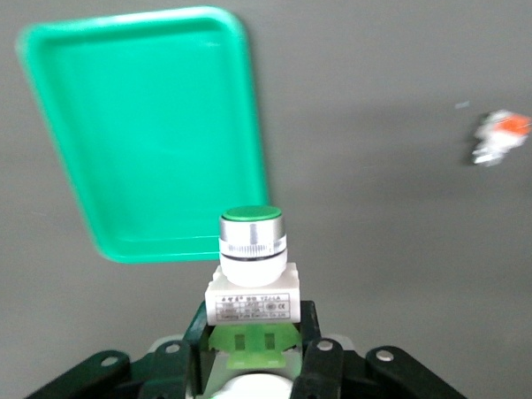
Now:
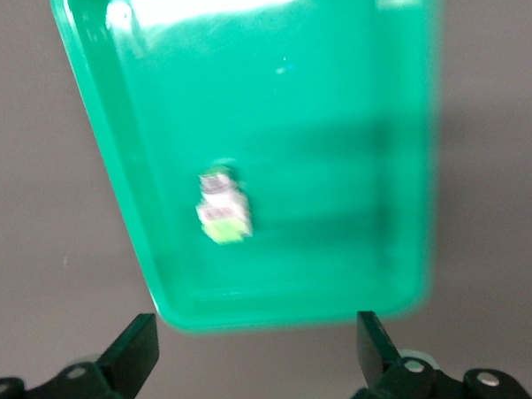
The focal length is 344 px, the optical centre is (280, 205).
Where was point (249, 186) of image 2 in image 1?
[160, 169]
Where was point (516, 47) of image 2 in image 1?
[314, 90]
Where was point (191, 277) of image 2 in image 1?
[128, 227]
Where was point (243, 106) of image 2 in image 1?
[152, 119]
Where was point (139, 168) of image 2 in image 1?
[89, 155]
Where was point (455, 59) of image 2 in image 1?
[279, 96]
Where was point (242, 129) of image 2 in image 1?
[153, 133]
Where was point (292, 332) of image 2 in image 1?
[198, 268]
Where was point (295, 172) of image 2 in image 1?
[188, 161]
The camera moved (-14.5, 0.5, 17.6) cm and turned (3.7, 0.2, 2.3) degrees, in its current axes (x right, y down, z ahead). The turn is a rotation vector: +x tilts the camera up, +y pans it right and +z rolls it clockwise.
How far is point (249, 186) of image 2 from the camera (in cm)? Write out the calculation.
In image 1: (160, 169)
Lens distortion: small
Corrected for the turn = (160, 169) rotated by (-3.7, -0.2, -2.3) degrees = (158, 196)
Shift in x = 158 - 249 = -91 px
Pixels from centre = 158 - 280 = -122 px
Depth = (focal length * move right - pixels from centre * move ahead) / shift = (344 * (-14.5) - (-122) * 17.6) / (-91) = (-4988 - (-2147.2)) / (-91) = -2840.8 / (-91) = 31.2 cm
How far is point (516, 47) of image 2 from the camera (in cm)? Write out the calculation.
In image 1: (314, 90)
Lens distortion: small
Corrected for the turn = (314, 90) rotated by (-3.7, -0.2, -2.3) degrees = (308, 113)
Shift in x = 308 - 516 = -208 px
Pixels from centre = 308 - 280 = 28 px
Depth = (focal length * move right - pixels from centre * move ahead) / shift = (344 * (-14.5) - 28 * 17.6) / (-208) = (-4988 - 492.8) / (-208) = -5480.8 / (-208) = 26.4 cm
